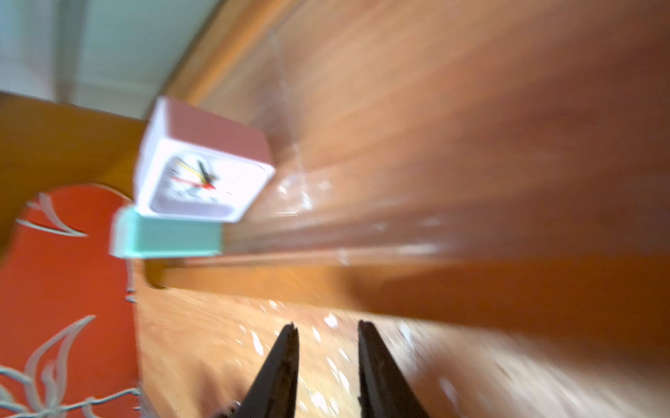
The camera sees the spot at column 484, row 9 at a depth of 0.098 metres.
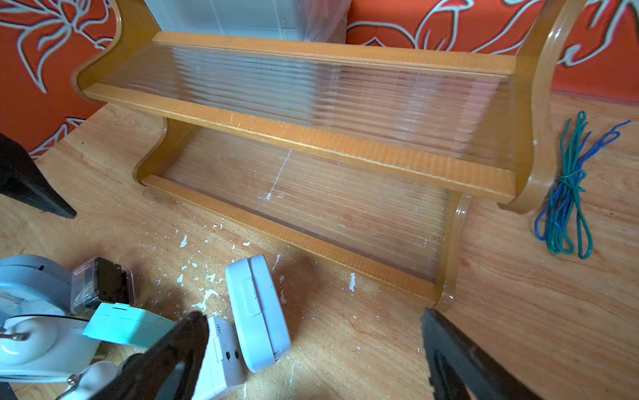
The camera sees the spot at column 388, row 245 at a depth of 0.293 metres.
